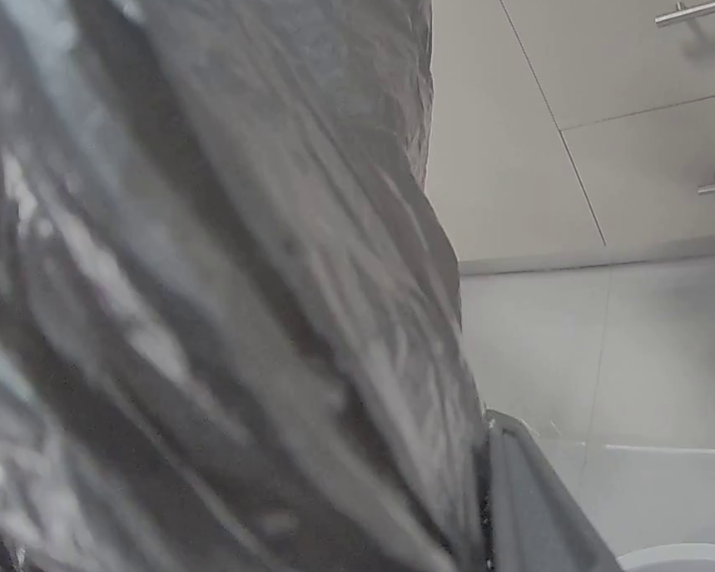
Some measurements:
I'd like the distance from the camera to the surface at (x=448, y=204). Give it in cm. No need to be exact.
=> 67 cm.
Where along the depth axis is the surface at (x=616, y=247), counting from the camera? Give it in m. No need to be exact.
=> 0.63 m.
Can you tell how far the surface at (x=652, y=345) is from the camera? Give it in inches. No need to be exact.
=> 22 in.
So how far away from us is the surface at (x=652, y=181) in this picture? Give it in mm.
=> 450 mm.
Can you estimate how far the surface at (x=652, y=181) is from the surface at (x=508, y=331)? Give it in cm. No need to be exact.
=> 38 cm.
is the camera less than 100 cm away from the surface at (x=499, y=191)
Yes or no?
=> Yes.
